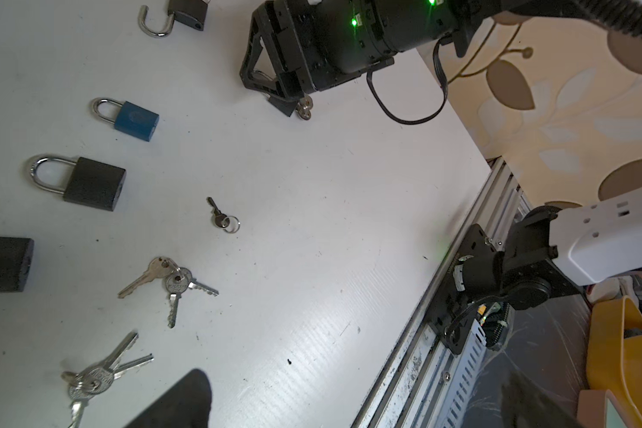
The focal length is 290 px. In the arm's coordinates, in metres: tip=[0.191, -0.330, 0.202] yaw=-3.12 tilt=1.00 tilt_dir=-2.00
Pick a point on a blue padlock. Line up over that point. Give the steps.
Blue padlock: at (134, 121)
Spot straight below the gripper: (224, 366)
Gap right in the picture ~ -0.101 m
Gap up in the picture ~ 0.174 m
Picture right, in the arm's axes = (cos(yaw), sin(yaw)) = (cos(-3.12), sin(-3.12)) = (-1.000, -0.022)
Picture up, in the arm's axes = (-sin(yaw), cos(yaw)) = (0.022, -1.000)
Move = gap right * picture right + gap up * picture up = -0.101 * (-1.000, -0.022) + 0.174 * (0.022, -1.000) = (0.105, -0.172) m
New position = tip + move = (0.191, -0.330) + (0.105, -0.172) = (0.296, -0.502) m
Length of the move = sqrt(0.105**2 + (-0.172)**2) = 0.202 m
Lined up already (within 0.02 m)? 0.202 >= 0.02, so no
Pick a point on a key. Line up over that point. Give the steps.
Key: at (163, 265)
Spot straight below the gripper: (224, 366)
Gap right in the picture ~ -0.057 m
Gap up in the picture ~ 0.070 m
Picture right, in the arm's axes = (cos(yaw), sin(yaw)) = (cos(-3.12), sin(-3.12)) = (-1.000, -0.022)
Picture up, in the arm's axes = (-sin(yaw), cos(yaw)) = (0.022, -1.000)
Move = gap right * picture right + gap up * picture up = -0.057 * (-1.000, -0.022) + 0.070 * (0.022, -1.000) = (0.059, -0.069) m
New position = tip + move = (0.191, -0.330) + (0.059, -0.069) = (0.250, -0.399) m
Length of the move = sqrt(0.059**2 + (-0.069)**2) = 0.091 m
Lined up already (within 0.02 m)? 0.091 >= 0.02, so no
